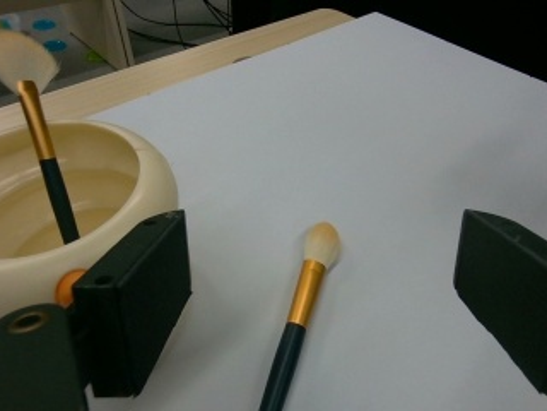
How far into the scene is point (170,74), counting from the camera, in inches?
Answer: 17.6 in
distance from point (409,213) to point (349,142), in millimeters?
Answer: 94 mm
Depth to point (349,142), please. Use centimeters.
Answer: 34.5 cm
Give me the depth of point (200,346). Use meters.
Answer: 0.209 m
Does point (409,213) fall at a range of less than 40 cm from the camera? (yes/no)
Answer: yes
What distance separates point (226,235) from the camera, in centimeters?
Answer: 26.3 cm
